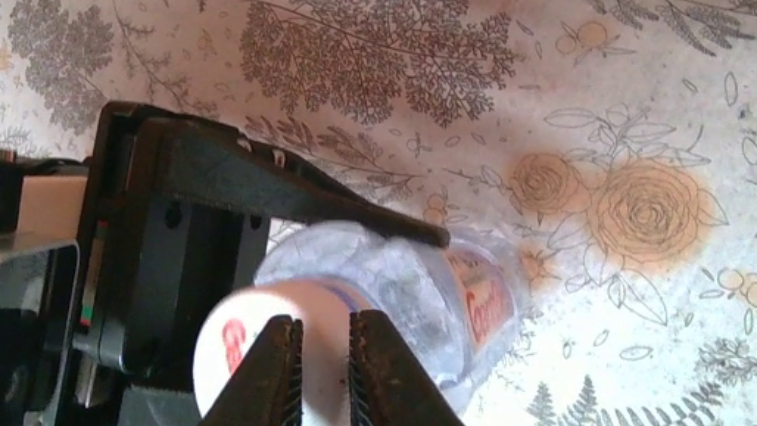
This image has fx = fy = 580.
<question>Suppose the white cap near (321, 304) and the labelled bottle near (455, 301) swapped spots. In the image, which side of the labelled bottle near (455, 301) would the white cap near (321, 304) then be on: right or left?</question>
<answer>right</answer>
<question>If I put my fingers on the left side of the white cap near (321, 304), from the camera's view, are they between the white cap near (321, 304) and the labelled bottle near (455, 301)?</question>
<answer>no</answer>
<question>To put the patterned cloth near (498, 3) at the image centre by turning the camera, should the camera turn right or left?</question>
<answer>right</answer>
